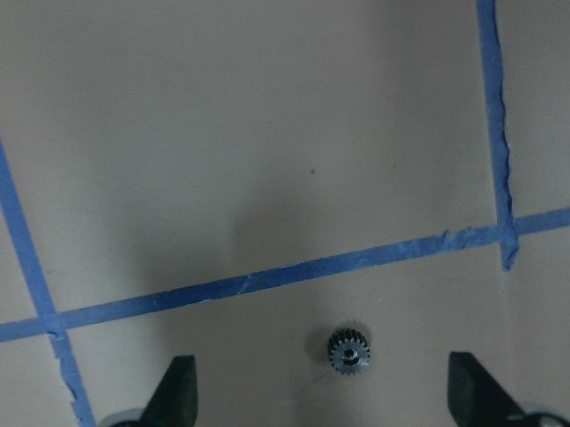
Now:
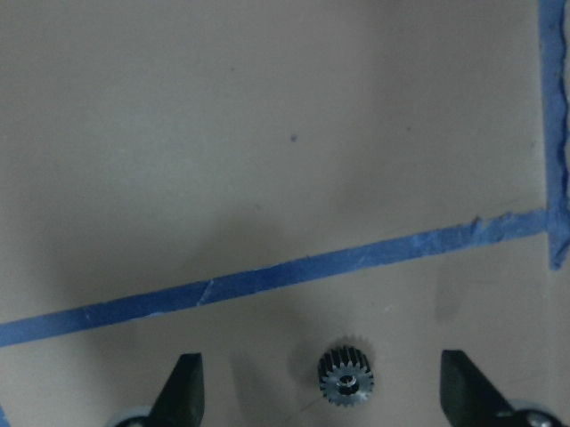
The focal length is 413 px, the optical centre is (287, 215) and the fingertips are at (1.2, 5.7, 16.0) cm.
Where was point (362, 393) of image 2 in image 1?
[361, 363]
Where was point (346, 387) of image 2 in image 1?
[348, 360]
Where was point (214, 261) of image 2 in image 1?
[251, 261]
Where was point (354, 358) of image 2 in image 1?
[355, 336]
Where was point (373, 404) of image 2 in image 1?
[369, 376]
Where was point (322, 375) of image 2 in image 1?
[330, 348]
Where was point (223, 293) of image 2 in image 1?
[258, 285]
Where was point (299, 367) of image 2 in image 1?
[313, 345]
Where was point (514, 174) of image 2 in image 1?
[472, 199]
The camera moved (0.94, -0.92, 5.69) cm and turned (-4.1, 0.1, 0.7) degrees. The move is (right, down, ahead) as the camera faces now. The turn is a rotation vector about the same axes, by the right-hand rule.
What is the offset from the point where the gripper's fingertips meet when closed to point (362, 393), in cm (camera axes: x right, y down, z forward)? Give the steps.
Match in image 1: (361, 363)
Lens distortion: small
Corrected for the turn = (361, 363) rotated by (4.1, -0.1, -0.7) degrees = (360, 330)
Shift in y = 330 - 393 = -63 px
Pixels from centre = 330 - 215 = 115 px
Depth = (focal length · move down - pixels from centre · move ahead) / shift = (413 · (-0.92) - 115 · 5.69) / (-63) = (-379.96 - 654.35) / (-63) = -1034.31 / (-63) = 16.4 cm
Right of the camera = (x - centre x) · depth / focal length = (362 - 287) · 16.4 / 413 = 3.0 cm
Down from the camera = (y - centre y) · depth / focal length = (393 - 215) · 16.4 / 413 = 7.1 cm
From the fingertips = (right, down, depth) - fingertips = (3.0, 7.1, 16.4) - (1.2, 5.7, 16.0) = (1.8, 1.4, 0.4) cm
Would closing now pinch that exact spot? maybe
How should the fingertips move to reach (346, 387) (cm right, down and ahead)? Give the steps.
Match in image 1: (348, 360)
Lens distortion: small
Corrected for the turn = (348, 360) rotated by (4.1, -0.1, -0.7) degrees = (347, 327)
Shift in y = 327 - 387 = -60 px
Pixels from centre = 327 - 215 = 112 px
Depth = (focal length · move down - pixels from centre · move ahead) / shift = (413 · (-0.92) - 112 · 5.69) / (-60) = (-379.96 - 637.28) / (-60) = -1017.24 / (-60) = 17.0 cm
Right of the camera = (x - centre x) · depth / focal length = (346 - 287) · 17.0 / 413 = 2.4 cm
Down from the camera = (y - centre y) · depth / focal length = (387 - 215) · 17.0 / 413 = 7.1 cm
From the fingertips = (right, down, depth) - fingertips = (2.4, 7.1, 17.0) - (1.2, 5.7, 16.0) = (1.2, 1.4, 1.0) cm
Would closing now pinch that exact spot? maybe
